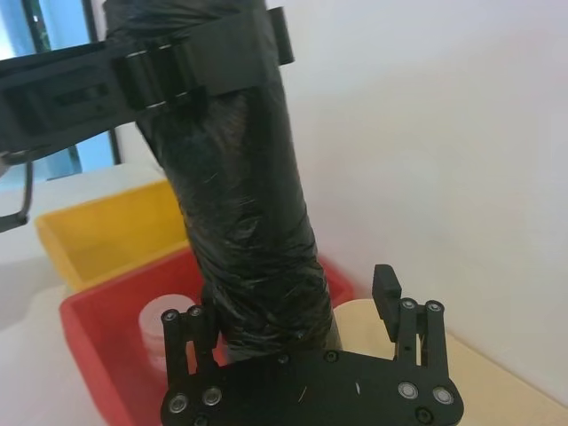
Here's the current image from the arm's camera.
The camera's distance to the surface at (421, 45) is greater than its distance to the surface at (547, 175) by 3 centimetres.
Out of the surface at (474, 27) and the surface at (148, 343), closest to the camera is the surface at (474, 27).
In the real scene, the surface at (280, 379) and the surface at (474, 27) are separated by 25 centimetres, point to point.
From the viewpoint of this photo, the surface at (280, 379) is 11 centimetres away.
